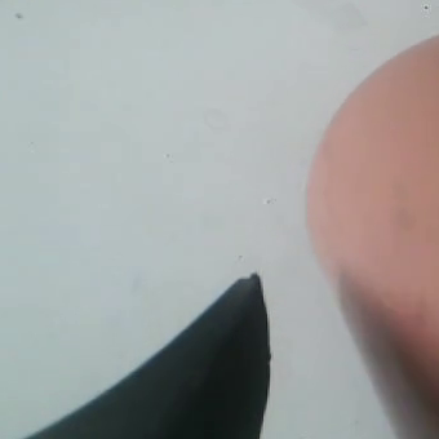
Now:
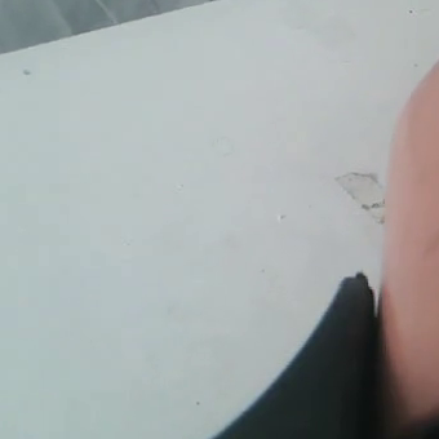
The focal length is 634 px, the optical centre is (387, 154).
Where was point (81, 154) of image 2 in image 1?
[65, 109]
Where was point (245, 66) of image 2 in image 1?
[248, 41]
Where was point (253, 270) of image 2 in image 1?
[230, 254]
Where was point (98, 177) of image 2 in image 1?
[80, 135]
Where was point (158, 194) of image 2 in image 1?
[140, 161]
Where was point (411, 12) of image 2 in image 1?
[425, 8]
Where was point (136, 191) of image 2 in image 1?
[117, 155]
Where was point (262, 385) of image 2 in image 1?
hidden
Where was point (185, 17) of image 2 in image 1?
out of view
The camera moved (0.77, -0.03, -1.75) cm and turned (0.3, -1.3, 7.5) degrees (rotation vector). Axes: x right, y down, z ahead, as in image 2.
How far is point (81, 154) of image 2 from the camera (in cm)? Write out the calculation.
Same point in image 1: (65, 109)
Lens distortion: small
Corrected for the turn = (65, 109) rotated by (-0.3, 1.3, -7.5) degrees = (80, 154)
Parallax in x = 80 - 81 = -1 px, too small to triangulate
Depth ~ 45.2 cm
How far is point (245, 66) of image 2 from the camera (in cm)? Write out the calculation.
Same point in image 1: (248, 41)
Lens distortion: small
Corrected for the turn = (248, 41) rotated by (-0.3, 1.3, -7.5) degrees = (250, 63)
Parallax in x = 250 - 245 = 5 px, too small to triangulate
Depth ~ 51.0 cm
